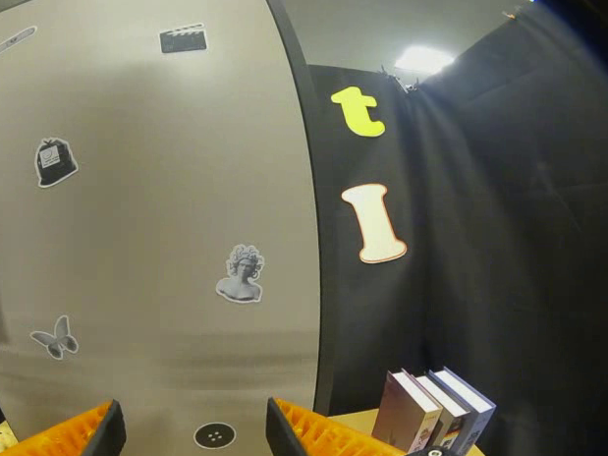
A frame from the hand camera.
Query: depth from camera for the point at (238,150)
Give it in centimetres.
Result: 26.2 cm
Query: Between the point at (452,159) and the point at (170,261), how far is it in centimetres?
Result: 107.9 cm
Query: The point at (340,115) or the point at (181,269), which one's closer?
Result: the point at (181,269)
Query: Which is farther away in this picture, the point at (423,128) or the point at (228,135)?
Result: the point at (423,128)
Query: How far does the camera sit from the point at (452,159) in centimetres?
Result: 102.9 cm
